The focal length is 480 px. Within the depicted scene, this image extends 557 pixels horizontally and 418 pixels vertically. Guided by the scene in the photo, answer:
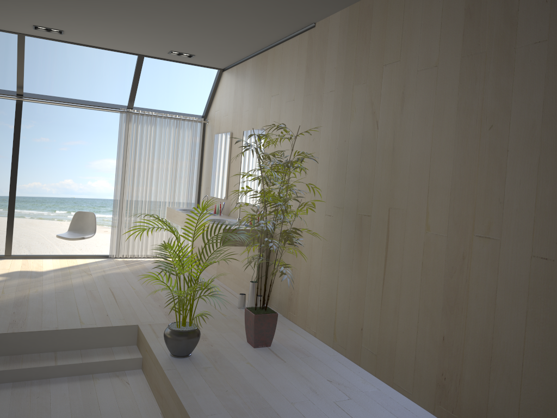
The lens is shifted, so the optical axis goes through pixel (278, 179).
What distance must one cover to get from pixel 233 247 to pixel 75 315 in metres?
1.90

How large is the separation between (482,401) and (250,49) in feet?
13.9

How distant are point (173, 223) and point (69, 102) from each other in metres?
2.18

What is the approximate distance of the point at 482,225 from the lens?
8.54 feet

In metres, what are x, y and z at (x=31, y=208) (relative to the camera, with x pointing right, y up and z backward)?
(-7.93, -0.90, -15.48)

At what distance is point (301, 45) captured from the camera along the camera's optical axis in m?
4.64

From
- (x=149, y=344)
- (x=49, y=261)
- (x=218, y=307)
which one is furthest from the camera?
(x=49, y=261)

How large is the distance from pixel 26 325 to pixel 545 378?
3.60 metres

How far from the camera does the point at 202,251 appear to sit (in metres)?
3.56

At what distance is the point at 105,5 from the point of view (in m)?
4.39

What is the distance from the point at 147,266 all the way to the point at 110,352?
2644 millimetres

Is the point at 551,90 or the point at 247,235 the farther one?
the point at 247,235

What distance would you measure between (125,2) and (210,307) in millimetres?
2931

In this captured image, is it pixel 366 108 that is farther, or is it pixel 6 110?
pixel 6 110

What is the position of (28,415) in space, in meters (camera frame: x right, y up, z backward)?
(-1.54, -1.45, -2.97)

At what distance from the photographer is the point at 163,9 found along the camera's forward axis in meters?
4.37

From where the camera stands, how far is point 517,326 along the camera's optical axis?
238cm

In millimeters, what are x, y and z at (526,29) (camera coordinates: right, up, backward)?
(1256, 762, -2442)

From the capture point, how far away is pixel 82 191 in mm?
16094

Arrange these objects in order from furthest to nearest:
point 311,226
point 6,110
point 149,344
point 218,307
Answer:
point 6,110, point 218,307, point 311,226, point 149,344

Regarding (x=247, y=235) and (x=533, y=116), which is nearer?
(x=533, y=116)

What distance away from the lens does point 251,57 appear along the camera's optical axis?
5774 mm

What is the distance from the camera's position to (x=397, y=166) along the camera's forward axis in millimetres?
3264
